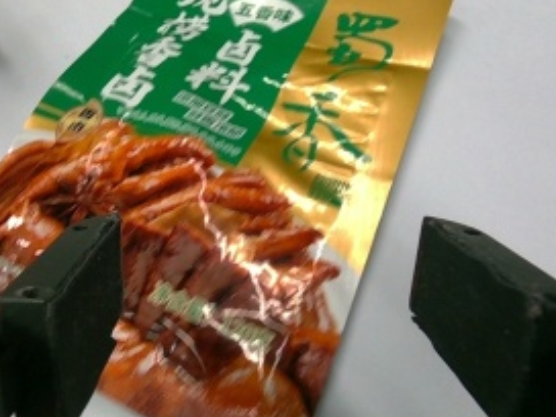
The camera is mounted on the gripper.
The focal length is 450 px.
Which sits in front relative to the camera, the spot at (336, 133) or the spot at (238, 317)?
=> the spot at (238, 317)
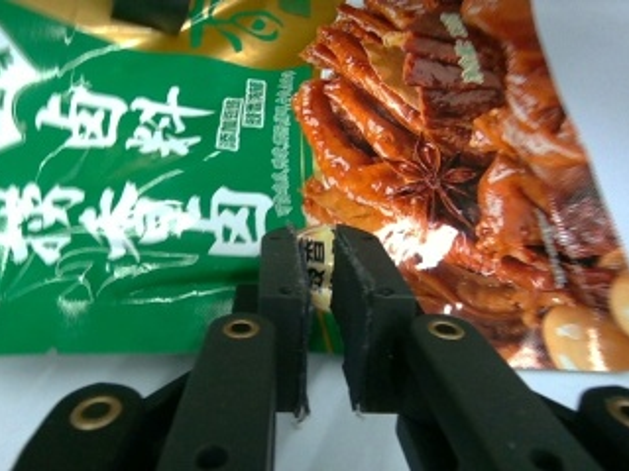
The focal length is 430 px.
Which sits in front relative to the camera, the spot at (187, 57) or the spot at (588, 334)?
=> the spot at (588, 334)
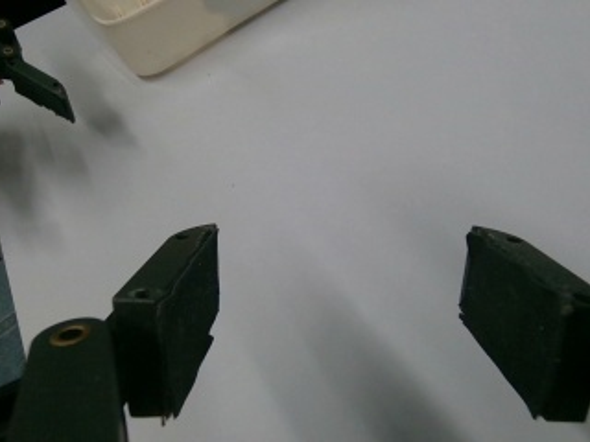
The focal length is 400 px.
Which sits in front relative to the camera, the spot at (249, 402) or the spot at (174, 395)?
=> the spot at (174, 395)
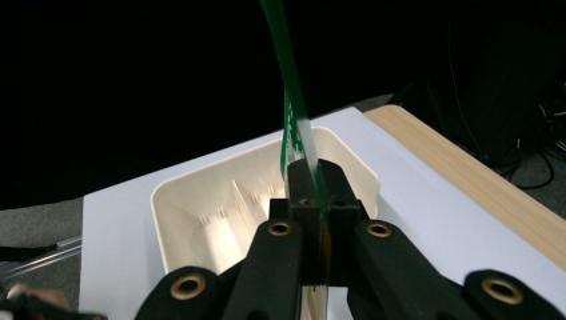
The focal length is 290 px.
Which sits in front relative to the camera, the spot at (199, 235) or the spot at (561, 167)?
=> the spot at (199, 235)
